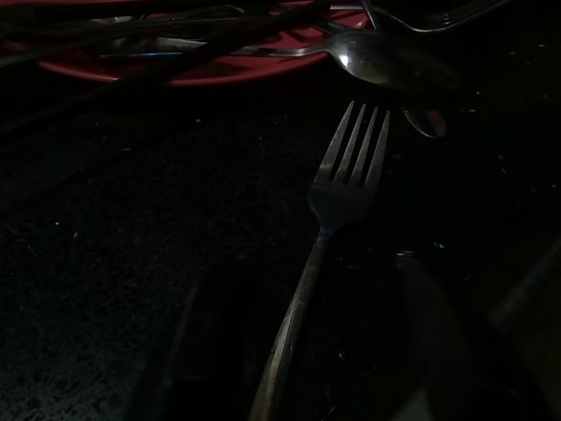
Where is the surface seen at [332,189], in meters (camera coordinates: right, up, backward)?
(0.018, 0.008, -0.136)

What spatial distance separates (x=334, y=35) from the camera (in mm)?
169

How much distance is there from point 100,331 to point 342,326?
68mm

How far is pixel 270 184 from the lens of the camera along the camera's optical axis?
0.137 metres

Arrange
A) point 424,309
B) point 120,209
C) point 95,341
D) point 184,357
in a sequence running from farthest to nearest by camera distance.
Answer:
point 120,209 > point 95,341 > point 424,309 > point 184,357

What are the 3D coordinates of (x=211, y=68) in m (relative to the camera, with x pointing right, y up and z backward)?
(-0.028, 0.057, -0.155)

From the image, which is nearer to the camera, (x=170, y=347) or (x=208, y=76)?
(x=170, y=347)

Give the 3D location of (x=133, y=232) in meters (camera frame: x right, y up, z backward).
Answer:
(-0.052, -0.008, -0.136)

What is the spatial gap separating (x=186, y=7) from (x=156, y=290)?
14.3 cm

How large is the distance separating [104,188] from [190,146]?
3.8 centimetres

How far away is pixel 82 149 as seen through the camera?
0.158m

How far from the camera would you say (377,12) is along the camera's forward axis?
19.8cm

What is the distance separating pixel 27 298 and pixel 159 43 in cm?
11.7

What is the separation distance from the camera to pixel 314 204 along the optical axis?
132mm

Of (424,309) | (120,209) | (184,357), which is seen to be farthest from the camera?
(120,209)

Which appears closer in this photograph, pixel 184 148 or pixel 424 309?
pixel 424 309

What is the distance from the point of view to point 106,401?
9.8 centimetres

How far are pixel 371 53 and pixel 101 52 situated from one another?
0.114 m

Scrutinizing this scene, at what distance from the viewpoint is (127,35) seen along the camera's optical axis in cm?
17.2

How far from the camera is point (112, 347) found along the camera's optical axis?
106mm

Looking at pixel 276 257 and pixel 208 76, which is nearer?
pixel 276 257

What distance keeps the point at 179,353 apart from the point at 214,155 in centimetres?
8.9

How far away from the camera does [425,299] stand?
3.38 inches
